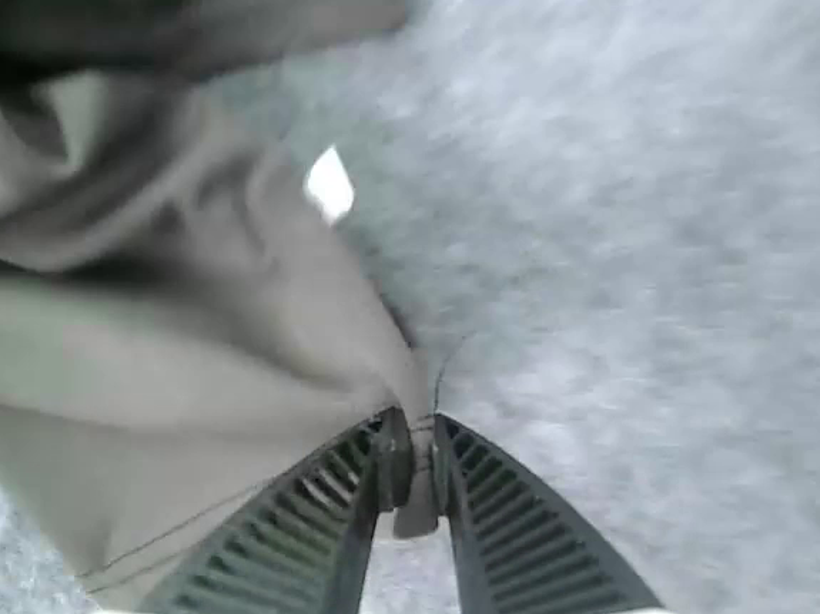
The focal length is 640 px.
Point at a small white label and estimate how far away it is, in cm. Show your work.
Pixel: (328, 181)
Edge pixels: (315, 160), (344, 217)
Size in the image = √((344 − 315)² + (217 − 160)²) = 64 px
Real size ≈ 1.8 cm
Depth = focal length × real size / size in the image = 640 × 1.8 / 64 = 18.0 cm
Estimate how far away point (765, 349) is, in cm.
20.3
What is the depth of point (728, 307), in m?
0.20
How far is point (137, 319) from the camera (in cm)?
14.7
